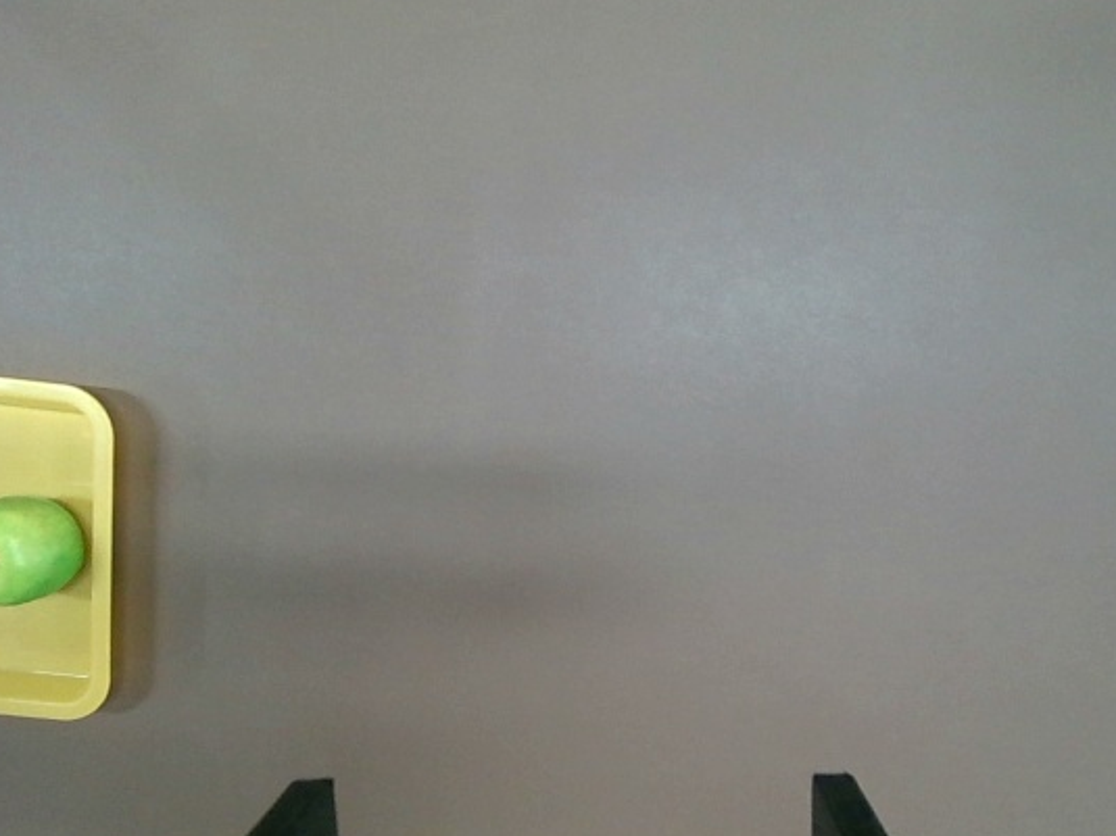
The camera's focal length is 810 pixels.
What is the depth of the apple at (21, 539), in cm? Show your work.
True size: about 7.8 cm
Edge pixels: (21, 497), (21, 603)
Size in pixels = 603 - 497 = 106 px
Depth = focal length * true size / size in pixels = 810 * 7.8 / 106 = 59.6 cm
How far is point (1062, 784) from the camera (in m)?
0.68
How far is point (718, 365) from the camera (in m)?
0.62
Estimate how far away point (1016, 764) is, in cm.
67.4
